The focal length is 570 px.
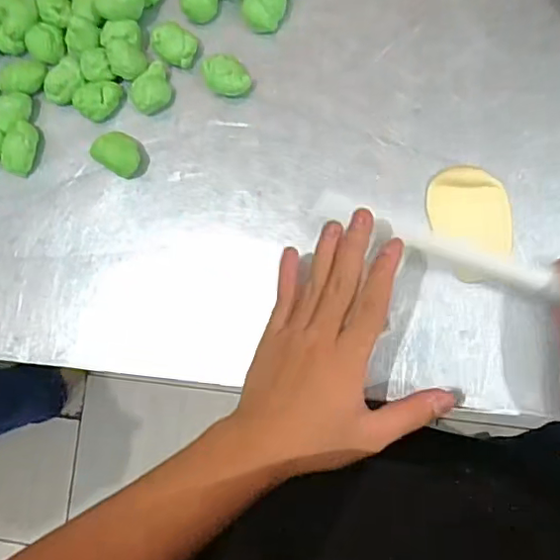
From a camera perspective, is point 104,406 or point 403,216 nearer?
point 403,216

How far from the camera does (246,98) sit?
43.5 centimetres

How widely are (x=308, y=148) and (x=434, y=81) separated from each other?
104 millimetres

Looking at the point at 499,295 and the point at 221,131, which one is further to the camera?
the point at 221,131

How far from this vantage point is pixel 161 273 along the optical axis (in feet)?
1.416

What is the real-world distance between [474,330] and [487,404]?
0.163 feet

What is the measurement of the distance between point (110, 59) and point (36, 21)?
7.3 cm

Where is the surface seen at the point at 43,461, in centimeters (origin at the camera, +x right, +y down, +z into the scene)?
(-57.0, 43.7, 136.4)

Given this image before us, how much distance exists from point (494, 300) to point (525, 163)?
0.098 metres

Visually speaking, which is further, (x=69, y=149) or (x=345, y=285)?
(x=69, y=149)

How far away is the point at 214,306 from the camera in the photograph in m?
0.421

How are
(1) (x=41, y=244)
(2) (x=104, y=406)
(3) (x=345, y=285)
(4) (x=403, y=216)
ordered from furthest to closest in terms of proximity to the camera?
(2) (x=104, y=406) → (1) (x=41, y=244) → (4) (x=403, y=216) → (3) (x=345, y=285)

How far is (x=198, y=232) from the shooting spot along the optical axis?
430 mm

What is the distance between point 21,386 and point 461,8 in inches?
45.23

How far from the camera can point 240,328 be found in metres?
0.413

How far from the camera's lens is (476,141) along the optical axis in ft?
1.326

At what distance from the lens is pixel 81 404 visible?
1.320m

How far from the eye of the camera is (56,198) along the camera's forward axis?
0.448 meters

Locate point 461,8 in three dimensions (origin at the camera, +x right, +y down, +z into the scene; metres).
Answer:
(0.133, -0.199, 0.416)

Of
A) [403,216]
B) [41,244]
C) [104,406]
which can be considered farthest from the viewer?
[104,406]

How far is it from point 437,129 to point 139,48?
23.5cm

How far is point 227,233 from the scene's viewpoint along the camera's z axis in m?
0.426

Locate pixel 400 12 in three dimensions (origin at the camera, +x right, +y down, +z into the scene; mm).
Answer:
(89, -199, 422)
